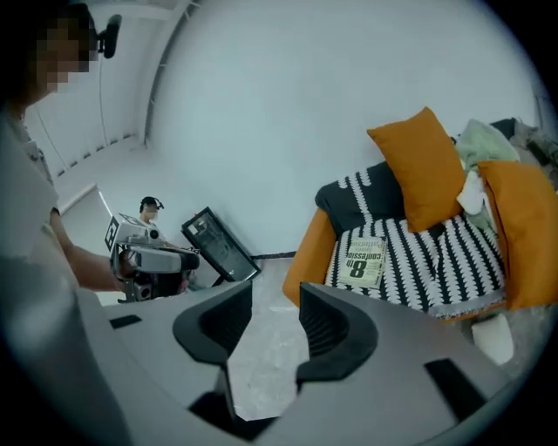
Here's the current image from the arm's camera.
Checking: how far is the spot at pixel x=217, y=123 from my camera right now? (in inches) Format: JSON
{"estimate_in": 35.1}
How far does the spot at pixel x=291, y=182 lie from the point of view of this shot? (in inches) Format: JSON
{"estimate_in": 36.7}
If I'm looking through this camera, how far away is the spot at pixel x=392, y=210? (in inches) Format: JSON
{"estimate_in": 23.4}
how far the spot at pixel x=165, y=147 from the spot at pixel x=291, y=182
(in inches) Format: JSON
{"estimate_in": 73.3}
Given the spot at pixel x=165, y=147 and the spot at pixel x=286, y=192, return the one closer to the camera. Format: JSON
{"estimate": "spot at pixel x=286, y=192"}
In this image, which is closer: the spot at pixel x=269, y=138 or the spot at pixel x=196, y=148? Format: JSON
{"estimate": "spot at pixel x=269, y=138"}
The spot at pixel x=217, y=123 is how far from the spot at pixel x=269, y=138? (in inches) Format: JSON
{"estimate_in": 20.5}
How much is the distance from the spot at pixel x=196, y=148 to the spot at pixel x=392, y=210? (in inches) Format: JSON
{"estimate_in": 67.7}
